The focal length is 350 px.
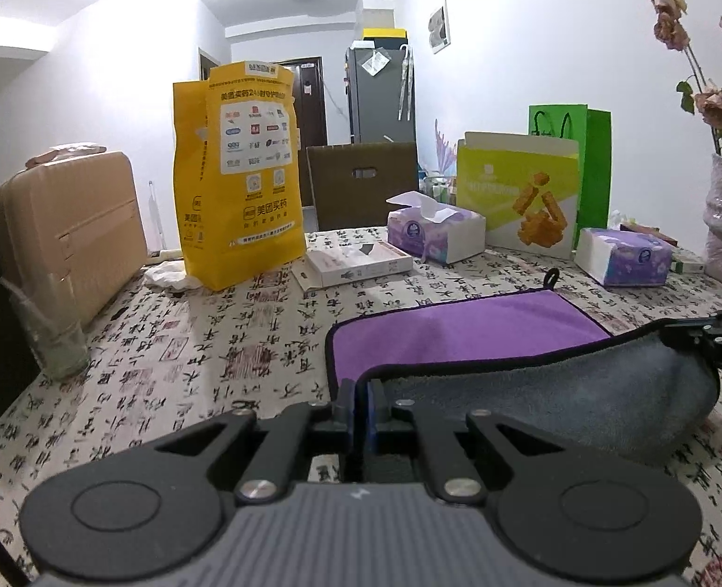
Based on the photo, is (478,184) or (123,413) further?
(478,184)

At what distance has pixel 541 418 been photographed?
0.609ft

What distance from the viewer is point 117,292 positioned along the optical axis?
1.588 ft

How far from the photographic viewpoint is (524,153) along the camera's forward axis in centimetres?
47.5

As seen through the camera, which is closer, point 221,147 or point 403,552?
point 403,552

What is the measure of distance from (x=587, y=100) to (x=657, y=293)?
84.2 cm

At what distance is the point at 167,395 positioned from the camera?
26.4cm

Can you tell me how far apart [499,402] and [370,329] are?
165mm

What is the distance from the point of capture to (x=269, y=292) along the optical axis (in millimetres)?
450

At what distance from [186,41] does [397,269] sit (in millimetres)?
3324

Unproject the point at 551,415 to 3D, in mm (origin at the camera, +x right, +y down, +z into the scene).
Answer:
(119, 76, 186)

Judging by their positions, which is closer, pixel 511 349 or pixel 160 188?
pixel 511 349

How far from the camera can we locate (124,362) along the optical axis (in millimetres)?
309

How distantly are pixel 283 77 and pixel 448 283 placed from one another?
37.0cm

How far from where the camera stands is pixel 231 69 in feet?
1.16

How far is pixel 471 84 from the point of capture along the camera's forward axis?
1.66m

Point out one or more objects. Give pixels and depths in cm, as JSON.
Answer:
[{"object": "purple towel", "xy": [467, 326], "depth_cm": 33.6}, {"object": "bag", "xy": [242, 177], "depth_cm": 41.4}, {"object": "table", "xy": [177, 364], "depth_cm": 30.7}]

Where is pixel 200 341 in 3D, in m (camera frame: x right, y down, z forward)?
(-0.173, 0.050, 0.347)
